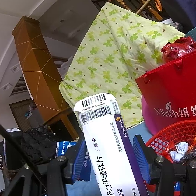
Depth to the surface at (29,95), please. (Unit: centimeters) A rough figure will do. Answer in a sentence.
The surface at (29,95) sits 467 centimeters from the camera.
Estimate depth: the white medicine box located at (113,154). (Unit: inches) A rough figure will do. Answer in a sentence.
In camera coordinates, the white medicine box located at (113,154) has a depth of 4 inches.
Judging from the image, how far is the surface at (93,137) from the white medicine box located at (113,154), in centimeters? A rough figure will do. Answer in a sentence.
The 3D distance between the surface at (93,137) and the white medicine box located at (113,154) comes to 2 centimeters.
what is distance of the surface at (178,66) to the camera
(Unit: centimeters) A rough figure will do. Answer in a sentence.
Along the camera's viewing axis, the surface at (178,66) is 24 centimeters out.
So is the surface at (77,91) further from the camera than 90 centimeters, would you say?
Yes
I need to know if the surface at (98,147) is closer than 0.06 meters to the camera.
No
